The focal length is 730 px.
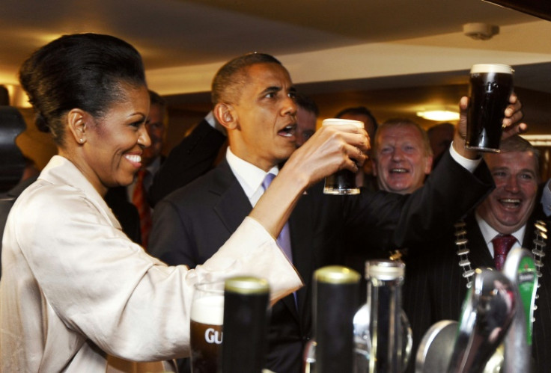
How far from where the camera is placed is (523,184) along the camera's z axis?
2.59 metres

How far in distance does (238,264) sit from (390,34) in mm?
4485

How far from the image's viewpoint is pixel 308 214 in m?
2.28

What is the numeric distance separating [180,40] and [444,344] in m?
5.47

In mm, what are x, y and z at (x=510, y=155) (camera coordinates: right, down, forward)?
(861, -112, 2664)

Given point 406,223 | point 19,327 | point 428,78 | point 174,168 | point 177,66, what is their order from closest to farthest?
1. point 19,327
2. point 406,223
3. point 174,168
4. point 428,78
5. point 177,66

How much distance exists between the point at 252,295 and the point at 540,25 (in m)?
4.58

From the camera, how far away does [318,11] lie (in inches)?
190

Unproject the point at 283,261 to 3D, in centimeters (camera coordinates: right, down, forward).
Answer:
(1, 12, 117)

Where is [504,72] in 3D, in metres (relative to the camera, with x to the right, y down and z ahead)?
(0.42, -0.21, 1.35)

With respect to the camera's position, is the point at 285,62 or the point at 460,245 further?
the point at 285,62

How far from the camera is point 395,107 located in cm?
874

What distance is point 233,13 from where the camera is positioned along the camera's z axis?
501 cm

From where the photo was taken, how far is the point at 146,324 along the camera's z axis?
117cm

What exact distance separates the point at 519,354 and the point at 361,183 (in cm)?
326

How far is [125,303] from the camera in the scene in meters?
1.19

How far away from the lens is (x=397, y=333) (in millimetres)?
752

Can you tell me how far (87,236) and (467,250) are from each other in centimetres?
139

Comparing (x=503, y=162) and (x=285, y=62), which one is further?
(x=285, y=62)

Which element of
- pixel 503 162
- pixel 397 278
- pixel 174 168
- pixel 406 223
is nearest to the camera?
pixel 397 278

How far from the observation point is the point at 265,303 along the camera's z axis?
649mm

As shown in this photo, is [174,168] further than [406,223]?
Yes

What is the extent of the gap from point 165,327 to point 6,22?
4.88m
